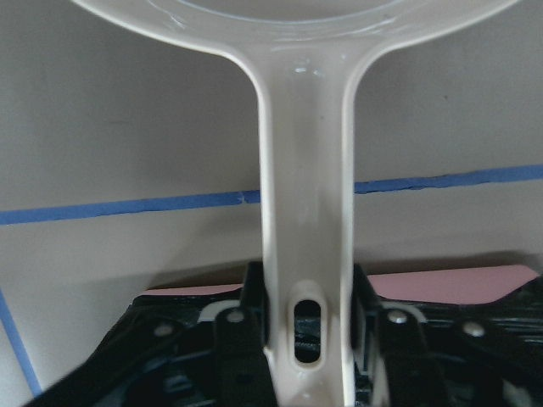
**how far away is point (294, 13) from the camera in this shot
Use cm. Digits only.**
16.2

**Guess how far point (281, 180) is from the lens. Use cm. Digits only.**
14.9

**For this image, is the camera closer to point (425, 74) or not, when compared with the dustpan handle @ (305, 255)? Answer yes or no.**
No

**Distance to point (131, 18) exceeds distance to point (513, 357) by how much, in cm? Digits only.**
4.9

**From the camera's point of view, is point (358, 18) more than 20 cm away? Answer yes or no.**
No

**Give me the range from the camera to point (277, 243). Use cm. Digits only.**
14.5

